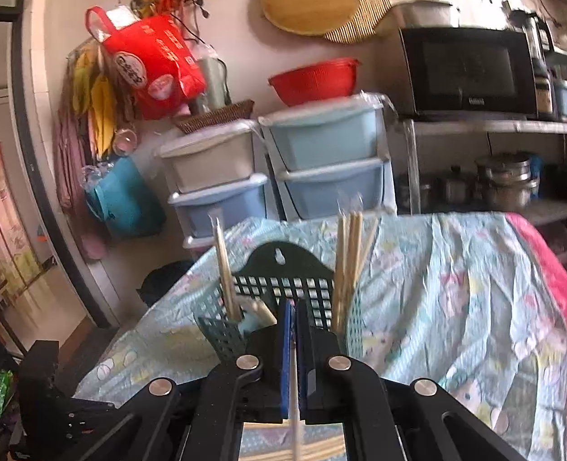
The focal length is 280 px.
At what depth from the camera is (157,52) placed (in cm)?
73.1

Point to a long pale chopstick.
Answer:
[294, 435]

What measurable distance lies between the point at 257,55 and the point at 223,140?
0.46 meters

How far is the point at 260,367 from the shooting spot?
2.93 inches

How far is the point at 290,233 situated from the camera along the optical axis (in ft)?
2.27

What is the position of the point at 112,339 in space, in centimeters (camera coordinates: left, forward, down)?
(103.7, 135.1, 64.6)

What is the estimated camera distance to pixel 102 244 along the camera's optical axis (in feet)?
3.97

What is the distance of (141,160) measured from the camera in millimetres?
1102

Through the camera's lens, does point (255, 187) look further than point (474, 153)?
No

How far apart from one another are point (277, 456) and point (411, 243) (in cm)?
44.7

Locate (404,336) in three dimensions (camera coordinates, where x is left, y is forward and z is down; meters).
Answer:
(-0.154, 0.314, 0.135)

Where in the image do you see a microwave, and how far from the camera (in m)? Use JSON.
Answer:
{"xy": [470, 71], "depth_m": 0.525}

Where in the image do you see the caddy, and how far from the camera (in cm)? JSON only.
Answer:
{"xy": [281, 274], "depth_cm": 31.3}

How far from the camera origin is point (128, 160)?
104.2cm

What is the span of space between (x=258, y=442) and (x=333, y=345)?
237 mm

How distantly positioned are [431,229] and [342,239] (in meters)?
0.39

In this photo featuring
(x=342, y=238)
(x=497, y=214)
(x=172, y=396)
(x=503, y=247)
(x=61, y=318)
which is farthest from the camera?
(x=61, y=318)

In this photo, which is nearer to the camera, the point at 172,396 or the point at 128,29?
the point at 172,396

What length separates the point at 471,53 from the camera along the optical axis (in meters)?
0.50

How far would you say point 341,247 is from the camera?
25.4cm
